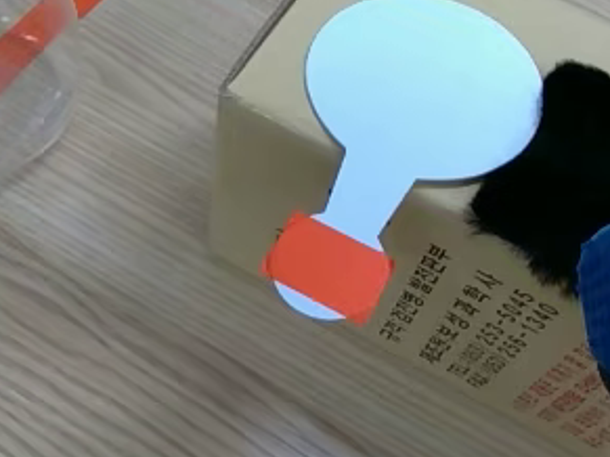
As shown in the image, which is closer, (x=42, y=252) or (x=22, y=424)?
(x=22, y=424)

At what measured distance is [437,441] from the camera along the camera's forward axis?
325 millimetres

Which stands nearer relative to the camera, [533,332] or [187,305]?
[533,332]

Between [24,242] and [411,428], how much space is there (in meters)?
0.182

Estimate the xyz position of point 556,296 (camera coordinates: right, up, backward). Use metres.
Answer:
(0.075, -0.020, -0.242)

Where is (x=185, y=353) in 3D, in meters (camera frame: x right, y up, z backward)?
(-0.049, -0.051, -0.336)

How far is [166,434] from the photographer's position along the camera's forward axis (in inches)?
12.45

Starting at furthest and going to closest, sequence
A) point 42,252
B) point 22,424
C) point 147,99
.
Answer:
1. point 147,99
2. point 42,252
3. point 22,424

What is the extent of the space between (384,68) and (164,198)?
0.163m

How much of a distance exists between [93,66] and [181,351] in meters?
0.166

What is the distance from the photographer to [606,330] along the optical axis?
10.8 centimetres

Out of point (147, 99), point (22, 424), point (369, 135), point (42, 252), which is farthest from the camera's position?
point (147, 99)

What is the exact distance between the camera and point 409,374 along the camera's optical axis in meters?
0.336

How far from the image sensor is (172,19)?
44.4 cm

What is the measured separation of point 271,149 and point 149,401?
127 millimetres

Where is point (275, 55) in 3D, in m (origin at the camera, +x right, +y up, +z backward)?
(-0.009, 0.052, -0.248)

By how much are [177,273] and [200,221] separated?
0.095 ft

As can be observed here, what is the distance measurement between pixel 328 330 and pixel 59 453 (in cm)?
11.6

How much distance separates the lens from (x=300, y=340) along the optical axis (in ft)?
1.129

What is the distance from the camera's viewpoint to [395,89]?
0.241 meters

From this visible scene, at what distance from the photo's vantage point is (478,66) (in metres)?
0.248

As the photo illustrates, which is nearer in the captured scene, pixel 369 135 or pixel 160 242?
pixel 369 135

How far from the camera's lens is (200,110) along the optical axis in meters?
0.410
